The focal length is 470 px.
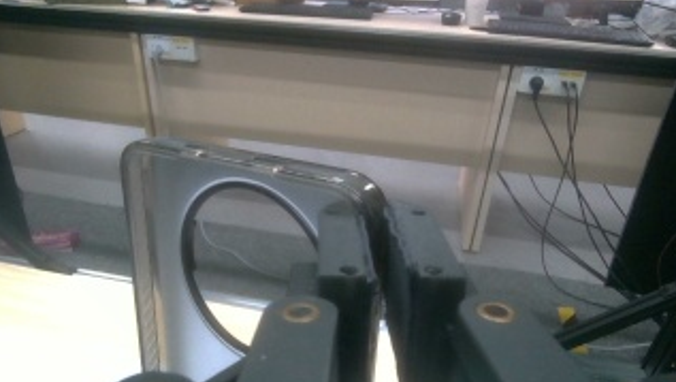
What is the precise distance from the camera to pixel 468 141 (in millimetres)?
1547

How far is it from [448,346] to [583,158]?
5.080ft

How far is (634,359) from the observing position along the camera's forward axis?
1.238 metres

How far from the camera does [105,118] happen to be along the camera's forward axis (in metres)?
1.737

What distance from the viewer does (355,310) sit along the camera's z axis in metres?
0.077

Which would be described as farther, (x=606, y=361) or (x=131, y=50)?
(x=131, y=50)

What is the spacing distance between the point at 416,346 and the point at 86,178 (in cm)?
230.1

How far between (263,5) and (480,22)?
0.744m

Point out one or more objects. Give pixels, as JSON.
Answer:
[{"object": "case", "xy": [148, 259]}]

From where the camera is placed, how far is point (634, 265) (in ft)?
4.159

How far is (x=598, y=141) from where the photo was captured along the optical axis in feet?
4.585

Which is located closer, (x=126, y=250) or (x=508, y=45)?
(x=508, y=45)

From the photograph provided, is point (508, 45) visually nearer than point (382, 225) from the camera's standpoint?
No

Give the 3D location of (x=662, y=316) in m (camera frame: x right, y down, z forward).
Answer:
(0.808, 0.315, 1.155)

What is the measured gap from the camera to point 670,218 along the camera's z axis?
1.178 metres

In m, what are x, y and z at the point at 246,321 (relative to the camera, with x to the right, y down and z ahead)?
(-0.083, 0.117, 0.411)

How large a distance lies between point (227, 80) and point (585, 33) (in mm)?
1147

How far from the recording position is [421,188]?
84.98 inches
